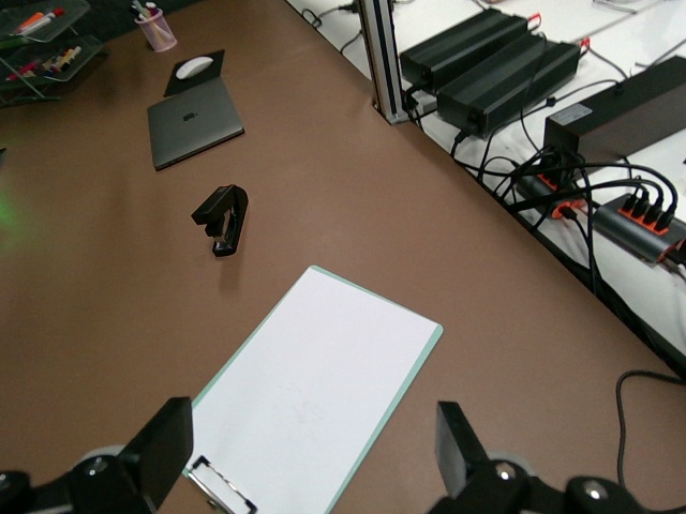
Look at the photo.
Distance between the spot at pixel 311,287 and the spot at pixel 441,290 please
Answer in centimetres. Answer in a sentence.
It comes to 18.2 centimeters.
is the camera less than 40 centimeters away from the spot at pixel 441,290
No.
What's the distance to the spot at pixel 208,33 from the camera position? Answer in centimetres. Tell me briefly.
About 136.9 centimeters.
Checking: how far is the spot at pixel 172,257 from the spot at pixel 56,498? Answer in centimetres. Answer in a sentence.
It comes to 65.3 centimeters.
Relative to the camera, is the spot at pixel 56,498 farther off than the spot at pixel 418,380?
No.
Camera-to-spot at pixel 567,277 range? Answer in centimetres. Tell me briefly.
51.2 centimeters.
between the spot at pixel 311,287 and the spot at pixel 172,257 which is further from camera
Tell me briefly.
the spot at pixel 172,257
